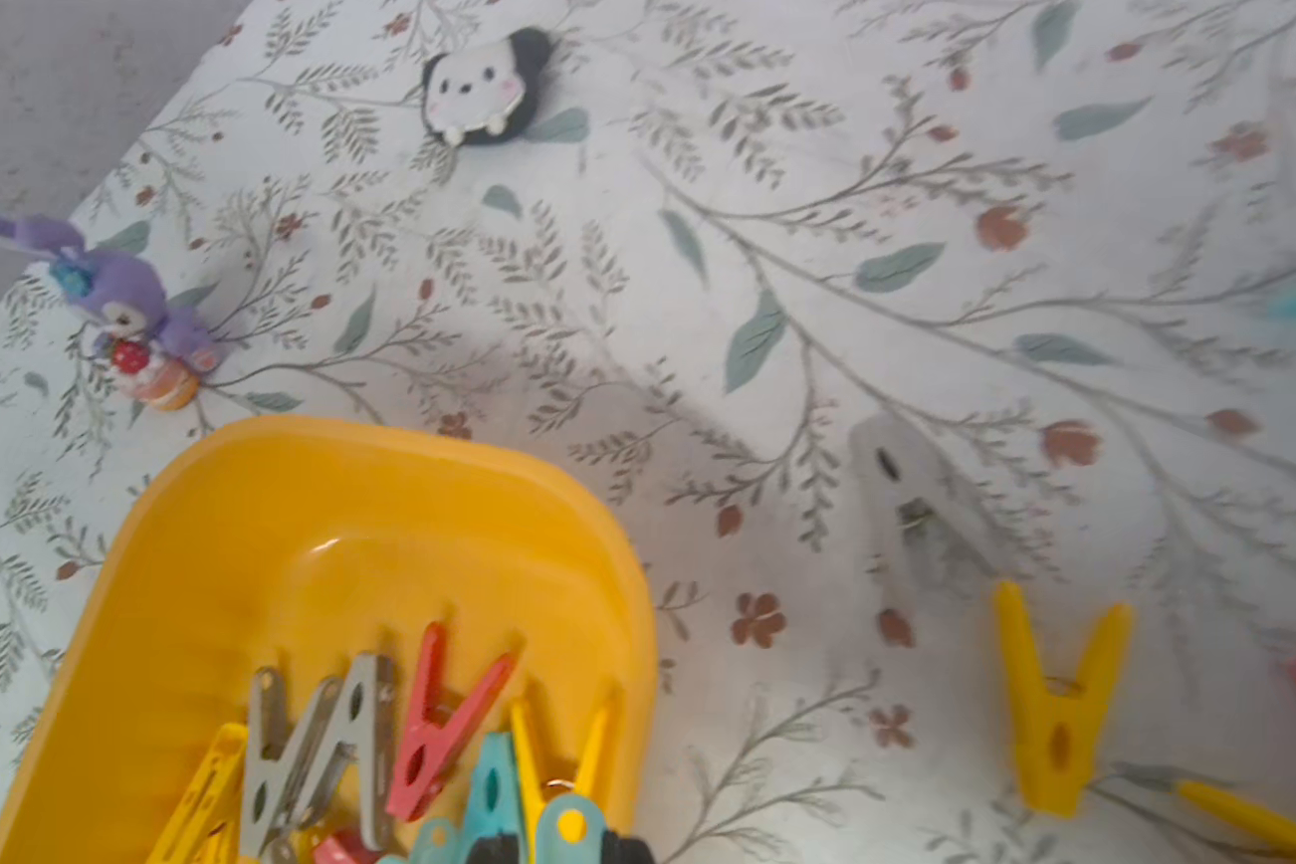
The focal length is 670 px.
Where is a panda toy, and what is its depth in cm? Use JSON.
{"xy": [477, 84], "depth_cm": 27.5}
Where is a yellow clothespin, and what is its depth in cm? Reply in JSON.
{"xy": [1054, 719], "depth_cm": 17.4}
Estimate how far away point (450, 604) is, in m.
0.233
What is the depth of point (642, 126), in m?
0.278
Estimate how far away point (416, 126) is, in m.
0.311
